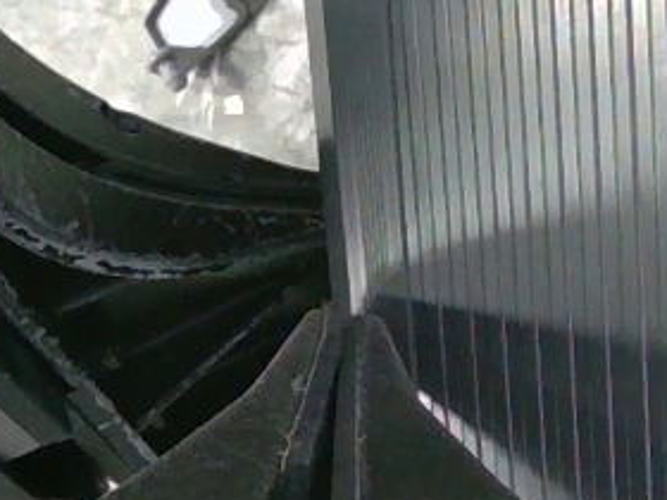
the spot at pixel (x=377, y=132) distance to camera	14 cm.
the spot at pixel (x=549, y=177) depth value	13 cm.
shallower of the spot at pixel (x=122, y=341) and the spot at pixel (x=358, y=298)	The spot at pixel (x=358, y=298).
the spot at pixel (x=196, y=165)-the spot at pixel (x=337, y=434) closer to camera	The spot at pixel (x=337, y=434).
